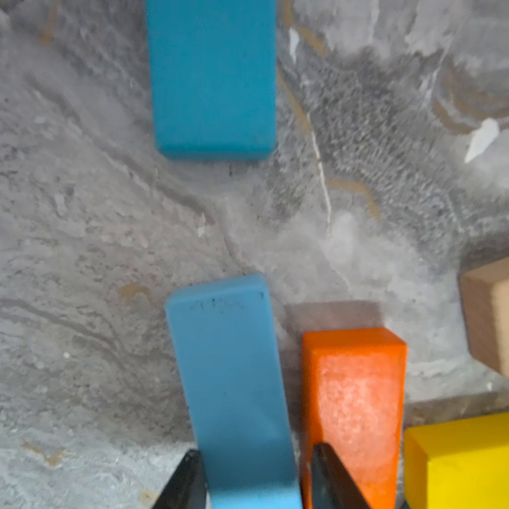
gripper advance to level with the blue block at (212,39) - 0.02 metres
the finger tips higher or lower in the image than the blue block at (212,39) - lower
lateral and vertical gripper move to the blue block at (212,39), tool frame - left 0.01 metres / up 0.10 metres
